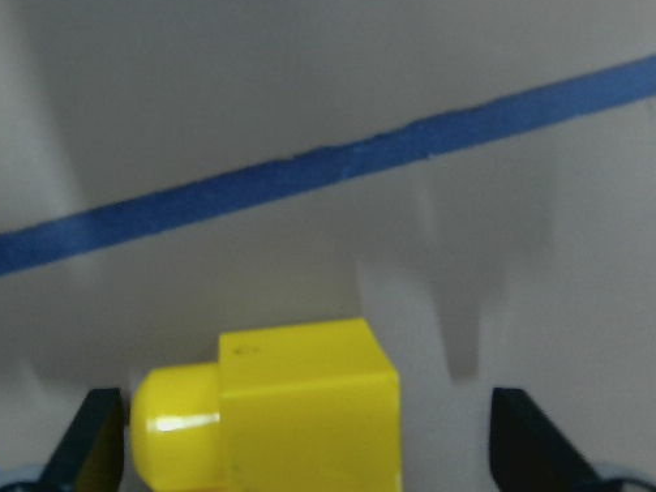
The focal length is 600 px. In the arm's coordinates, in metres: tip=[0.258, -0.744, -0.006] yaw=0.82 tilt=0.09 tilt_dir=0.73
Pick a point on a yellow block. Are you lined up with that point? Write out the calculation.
Yellow block: pixel (295, 407)
Where the gripper would land: (309, 398)
Error right in the picture ≈ -0.008 m
Error up in the picture ≈ 0.014 m
Picture right, in the arm's axes = (cos(yaw), sin(yaw)) = (cos(0.82), sin(0.82)) = (0.682, 0.731)
Picture up, in the arm's axes = (-sin(yaw), cos(yaw)) = (-0.731, 0.682)
Move = error right × picture right + error up × picture up = -0.008 × (0.682, 0.731) + 0.014 × (-0.731, 0.682) = (-0.016, 0.004) m
Goal = tip + move = (0.258, -0.744) + (-0.016, 0.004) = (0.242, -0.740) m
Distance to move = √((-0.016)² + 0.004²) = 0.016 m
Lined up (within 0.02 m)? 0.016 < 0.02, so yes
